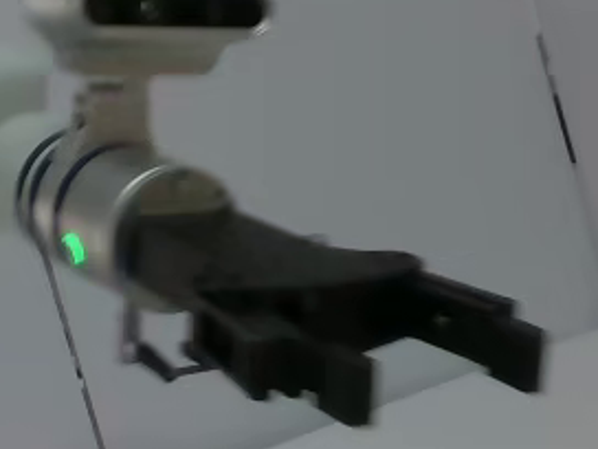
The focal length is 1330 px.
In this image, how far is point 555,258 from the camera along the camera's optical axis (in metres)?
1.028

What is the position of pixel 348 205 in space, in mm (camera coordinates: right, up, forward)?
(36, 14, 977)

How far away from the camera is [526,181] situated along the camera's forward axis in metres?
1.015

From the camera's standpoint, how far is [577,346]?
1.017 meters

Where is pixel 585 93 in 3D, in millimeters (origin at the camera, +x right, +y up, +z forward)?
(207, 95, 978)

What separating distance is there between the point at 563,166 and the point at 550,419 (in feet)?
0.767

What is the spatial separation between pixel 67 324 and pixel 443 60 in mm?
335

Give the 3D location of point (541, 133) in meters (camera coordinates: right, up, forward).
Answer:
(0.182, 0.069, 1.014)

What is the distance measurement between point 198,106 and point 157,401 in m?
0.211

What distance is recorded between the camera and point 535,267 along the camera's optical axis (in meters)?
1.024

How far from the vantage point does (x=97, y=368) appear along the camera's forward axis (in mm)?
933

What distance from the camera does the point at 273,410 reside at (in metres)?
0.974

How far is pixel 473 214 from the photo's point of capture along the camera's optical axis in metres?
1.006

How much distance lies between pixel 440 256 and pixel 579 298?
4.60 inches

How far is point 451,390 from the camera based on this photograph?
986mm

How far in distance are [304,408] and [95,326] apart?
16.6cm

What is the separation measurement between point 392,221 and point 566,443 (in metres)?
0.236

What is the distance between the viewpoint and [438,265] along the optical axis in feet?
3.282
